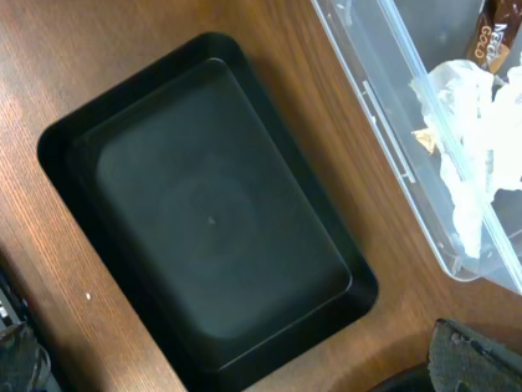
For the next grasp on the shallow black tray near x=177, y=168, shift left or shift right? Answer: Left, judging by the image.
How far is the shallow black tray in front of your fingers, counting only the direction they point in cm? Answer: That'd be 27.0 cm.
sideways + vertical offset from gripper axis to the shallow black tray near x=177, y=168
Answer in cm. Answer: Shift 5.5 cm left and 6.2 cm down.
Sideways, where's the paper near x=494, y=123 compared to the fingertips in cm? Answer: 21.6 cm right or so.
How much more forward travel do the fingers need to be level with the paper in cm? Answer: Around 26.3 cm forward.
